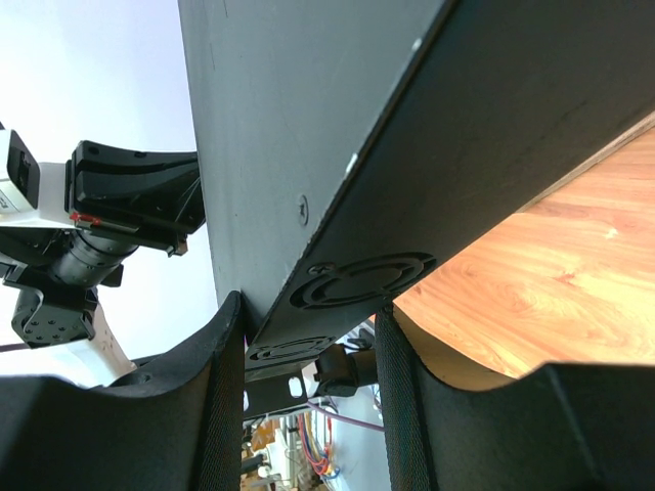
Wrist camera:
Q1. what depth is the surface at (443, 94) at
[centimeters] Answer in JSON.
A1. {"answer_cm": 4.5}

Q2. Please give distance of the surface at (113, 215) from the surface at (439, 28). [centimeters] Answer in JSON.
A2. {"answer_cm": 30.7}

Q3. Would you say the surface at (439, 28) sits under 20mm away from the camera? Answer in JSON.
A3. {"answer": false}

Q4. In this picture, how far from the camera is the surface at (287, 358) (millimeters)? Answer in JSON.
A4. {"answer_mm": 170}

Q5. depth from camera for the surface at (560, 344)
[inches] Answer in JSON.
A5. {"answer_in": 14.9}

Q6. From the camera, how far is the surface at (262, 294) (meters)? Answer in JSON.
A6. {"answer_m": 0.110}

